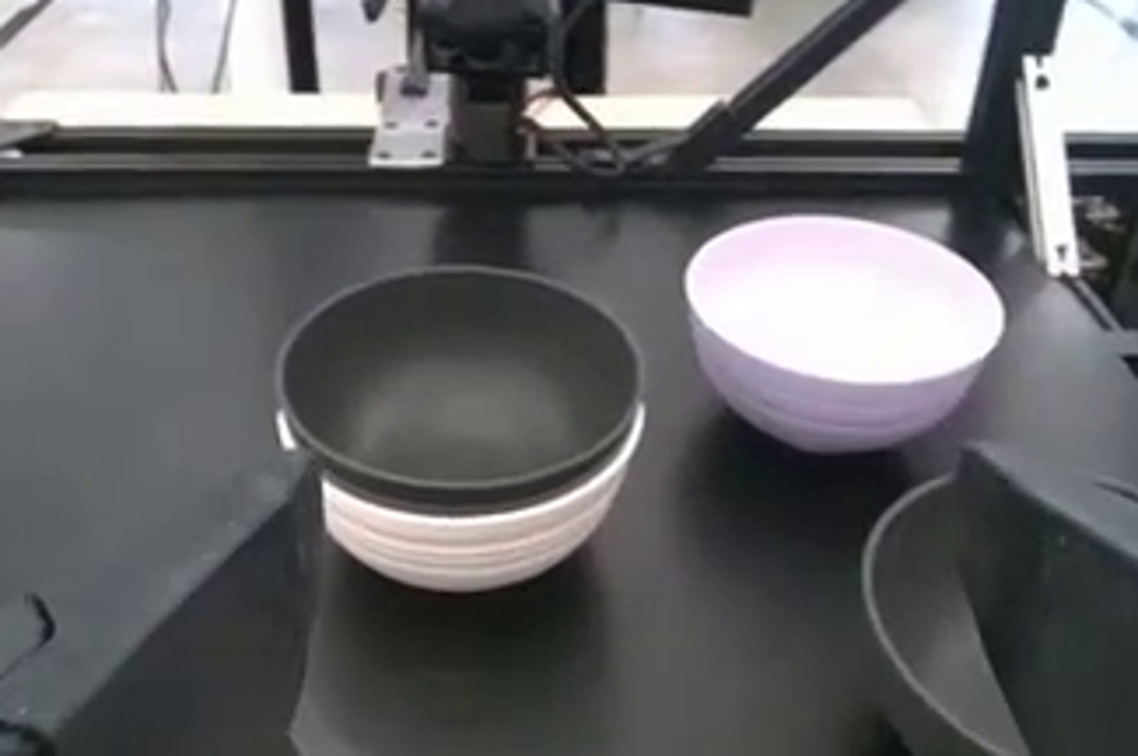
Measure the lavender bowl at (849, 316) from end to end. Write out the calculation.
True size ≈ 14.5 cm
Opposite edges: (695, 336), (999, 336)
Size in the image = 999 - 695 = 304 px
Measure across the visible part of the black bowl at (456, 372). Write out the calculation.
True size ≈ 14.8 cm
Opposite edges: (281, 390), (639, 390)
Size in the image = 639 - 281 = 358 px
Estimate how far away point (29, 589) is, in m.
0.479
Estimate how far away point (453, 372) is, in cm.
52.9
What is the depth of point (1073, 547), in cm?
8.7
